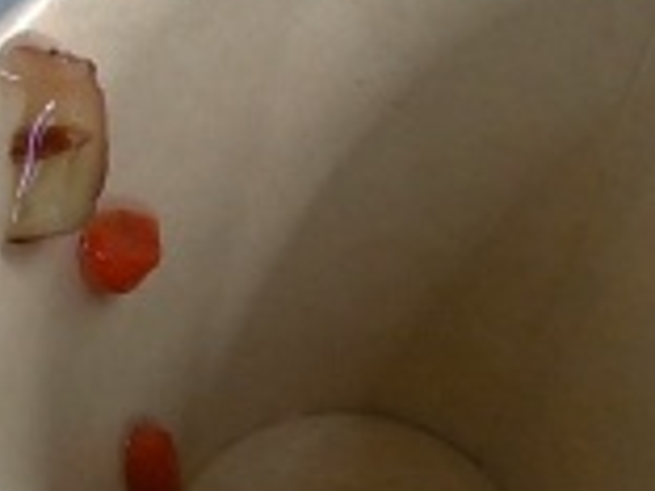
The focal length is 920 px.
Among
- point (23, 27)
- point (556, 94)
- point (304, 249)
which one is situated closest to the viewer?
point (23, 27)

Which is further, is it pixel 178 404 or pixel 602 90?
pixel 178 404

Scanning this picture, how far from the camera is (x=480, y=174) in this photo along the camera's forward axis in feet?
0.392

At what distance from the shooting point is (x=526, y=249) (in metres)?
0.123

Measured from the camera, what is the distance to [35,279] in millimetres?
89

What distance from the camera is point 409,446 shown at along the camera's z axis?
16.4cm

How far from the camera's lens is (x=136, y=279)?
110mm

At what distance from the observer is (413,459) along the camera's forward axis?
0.162 meters

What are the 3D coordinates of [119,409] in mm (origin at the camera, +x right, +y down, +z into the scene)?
(-29, 23, 124)

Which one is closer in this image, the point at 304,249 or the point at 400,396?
the point at 304,249

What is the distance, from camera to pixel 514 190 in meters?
0.119

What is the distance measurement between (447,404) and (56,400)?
0.274 ft

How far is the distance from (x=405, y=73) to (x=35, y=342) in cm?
5.3

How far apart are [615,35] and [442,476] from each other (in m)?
0.091

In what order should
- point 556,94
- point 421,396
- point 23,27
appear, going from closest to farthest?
point 23,27 → point 556,94 → point 421,396

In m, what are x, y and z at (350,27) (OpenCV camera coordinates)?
(0.002, -0.024, 0.104)

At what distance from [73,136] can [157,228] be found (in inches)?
1.00

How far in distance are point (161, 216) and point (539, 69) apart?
0.154 ft

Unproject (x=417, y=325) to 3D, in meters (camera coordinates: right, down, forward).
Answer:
(0.014, 0.013, 0.151)

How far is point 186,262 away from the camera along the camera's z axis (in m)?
0.123

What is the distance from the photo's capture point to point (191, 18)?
0.095m
